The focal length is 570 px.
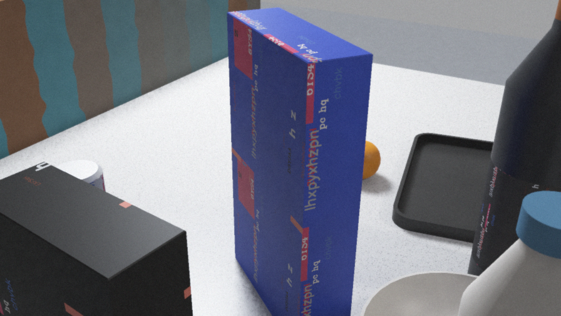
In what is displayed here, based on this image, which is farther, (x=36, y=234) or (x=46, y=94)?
(x=46, y=94)

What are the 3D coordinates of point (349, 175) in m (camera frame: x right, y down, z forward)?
(0.056, 0.015, 0.464)

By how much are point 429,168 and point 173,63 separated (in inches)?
23.45

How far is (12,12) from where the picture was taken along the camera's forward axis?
84.1 centimetres

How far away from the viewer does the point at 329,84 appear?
16.45 inches

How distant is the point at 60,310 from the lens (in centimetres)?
37.8

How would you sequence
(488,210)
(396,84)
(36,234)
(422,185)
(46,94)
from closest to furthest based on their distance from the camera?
(36,234)
(488,210)
(422,185)
(46,94)
(396,84)

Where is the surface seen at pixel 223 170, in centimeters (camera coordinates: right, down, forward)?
(-8.5, 1.9, 85.7)

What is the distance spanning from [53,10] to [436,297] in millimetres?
717

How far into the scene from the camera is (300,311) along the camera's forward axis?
0.508m

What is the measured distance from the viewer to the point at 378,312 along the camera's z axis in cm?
55.1

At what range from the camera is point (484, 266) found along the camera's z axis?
0.586 meters

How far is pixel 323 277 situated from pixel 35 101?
0.627 meters

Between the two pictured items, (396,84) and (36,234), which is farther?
(396,84)

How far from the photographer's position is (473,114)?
1060 millimetres

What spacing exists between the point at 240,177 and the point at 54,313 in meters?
0.250

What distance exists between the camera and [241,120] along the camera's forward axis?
1.818 feet

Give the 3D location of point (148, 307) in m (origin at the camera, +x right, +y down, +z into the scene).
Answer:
(-0.083, 0.093, 0.356)

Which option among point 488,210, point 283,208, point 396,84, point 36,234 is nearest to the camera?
point 36,234

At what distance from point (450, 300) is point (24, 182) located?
416 mm

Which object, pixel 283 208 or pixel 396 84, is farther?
pixel 396 84

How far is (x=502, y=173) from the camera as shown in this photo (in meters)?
0.538

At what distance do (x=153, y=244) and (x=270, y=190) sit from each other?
0.599ft
